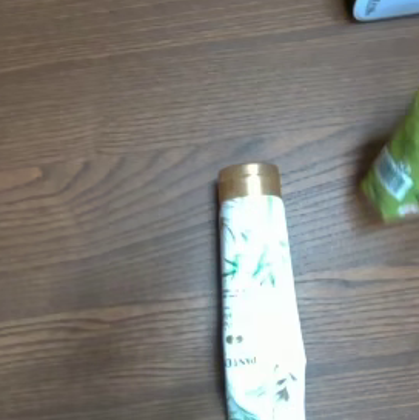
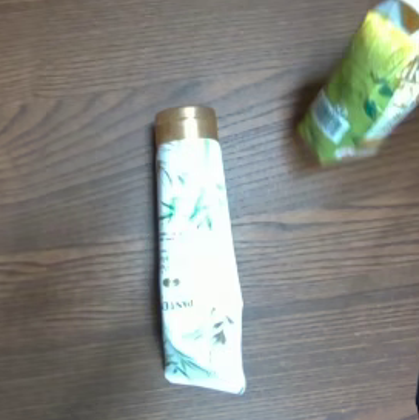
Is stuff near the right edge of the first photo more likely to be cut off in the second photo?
no
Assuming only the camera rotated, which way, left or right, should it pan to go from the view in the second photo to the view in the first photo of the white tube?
left
